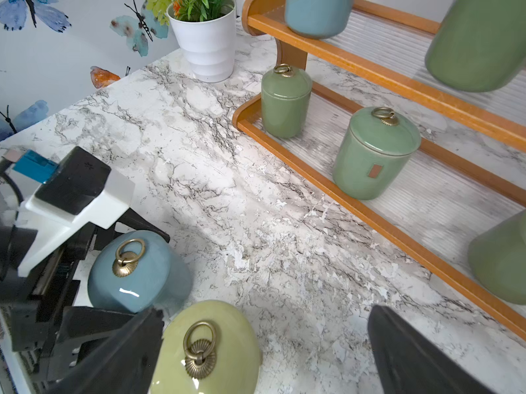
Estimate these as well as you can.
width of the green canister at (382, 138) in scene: 7.4 cm
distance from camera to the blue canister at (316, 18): 23.1 cm
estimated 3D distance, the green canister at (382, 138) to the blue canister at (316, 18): 13.7 cm
